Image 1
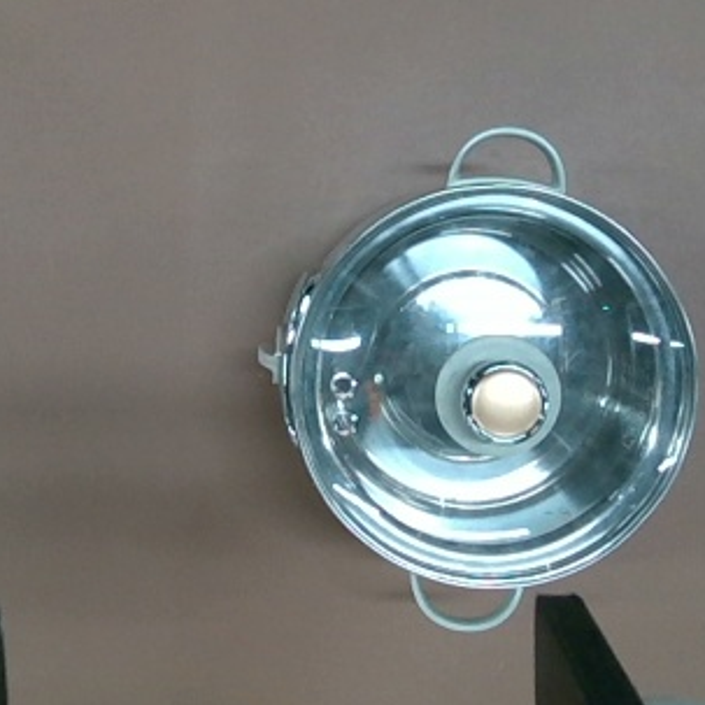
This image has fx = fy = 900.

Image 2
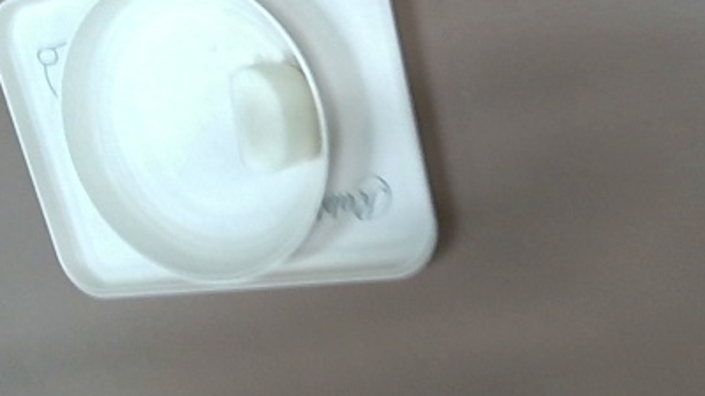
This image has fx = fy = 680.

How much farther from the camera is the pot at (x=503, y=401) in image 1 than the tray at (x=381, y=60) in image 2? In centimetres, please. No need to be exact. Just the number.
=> 9
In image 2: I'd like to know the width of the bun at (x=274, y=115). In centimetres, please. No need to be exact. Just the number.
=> 5
